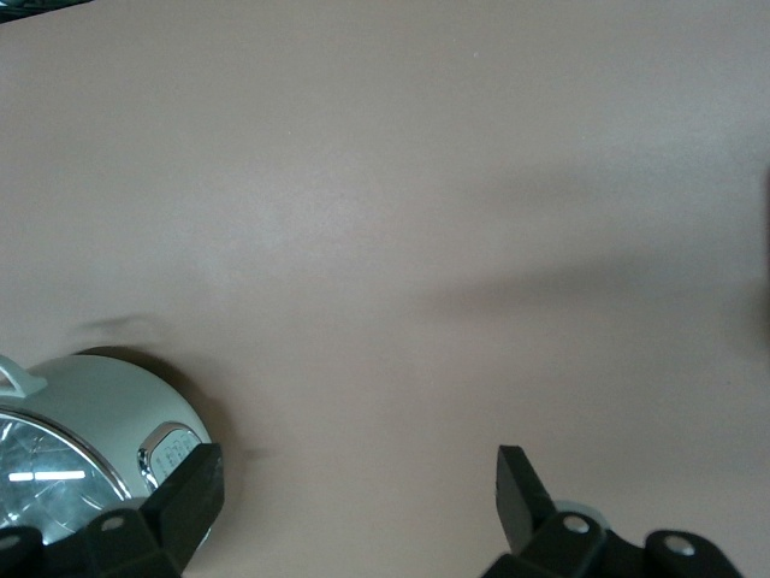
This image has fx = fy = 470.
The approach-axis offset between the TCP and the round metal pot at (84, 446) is 7.0 in.
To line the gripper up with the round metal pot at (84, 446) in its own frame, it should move 8.6 in to the left and 2.7 in down.
